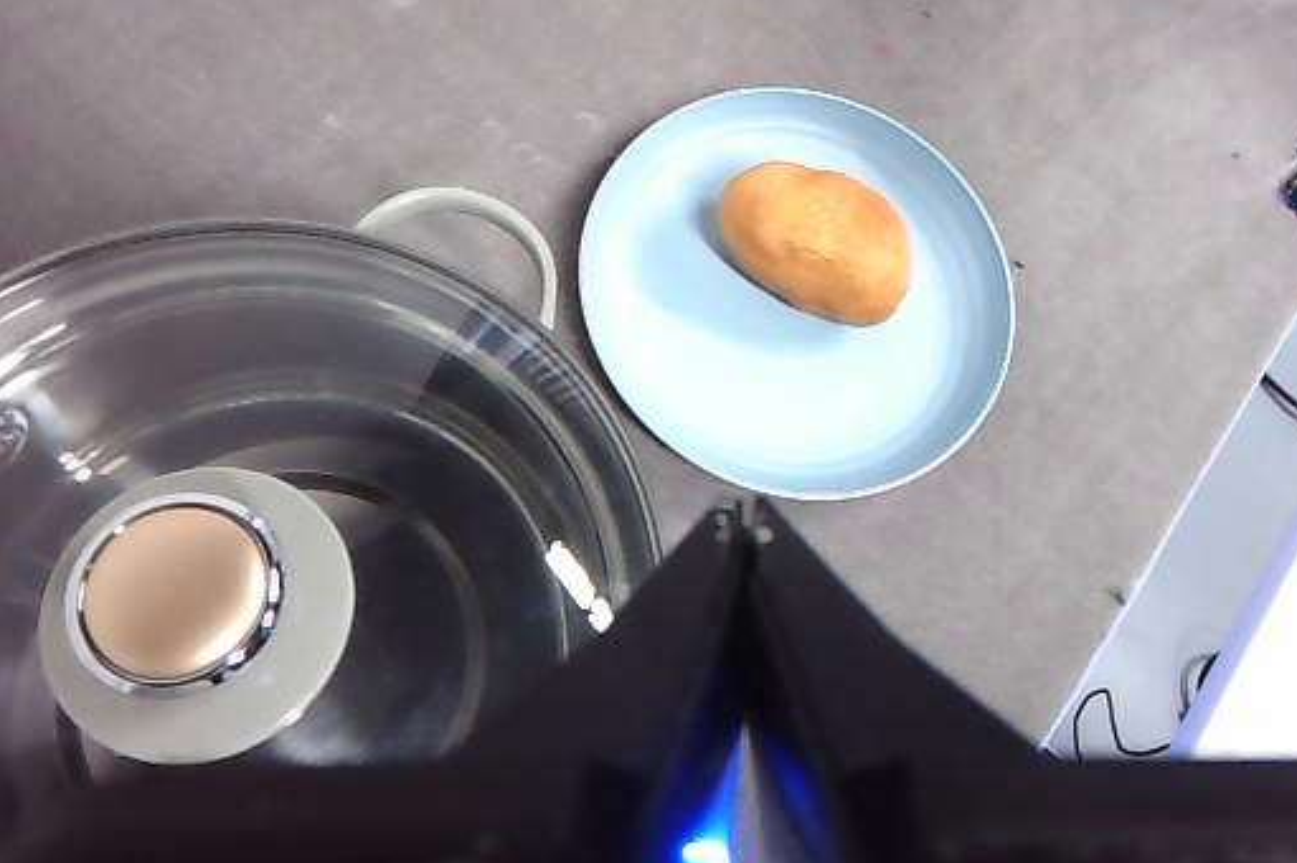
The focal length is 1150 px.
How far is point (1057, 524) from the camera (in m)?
0.52
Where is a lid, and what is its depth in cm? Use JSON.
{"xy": [414, 516], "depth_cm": 38.9}
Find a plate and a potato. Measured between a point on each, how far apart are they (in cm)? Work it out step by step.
Plate: at (788, 402), depth: about 51.0 cm
Potato: at (816, 237), depth: about 48.1 cm
Offset across the image: about 7.2 cm
Depth offset = 51.0 - 48.1 = 2.9 cm
Distance = sqrt(offset across the image^2 + depth offset^2) = sqrt(7.2^2 + 2.9^2) = 7.8 cm
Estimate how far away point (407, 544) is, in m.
0.39
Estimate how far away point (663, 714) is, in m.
0.09
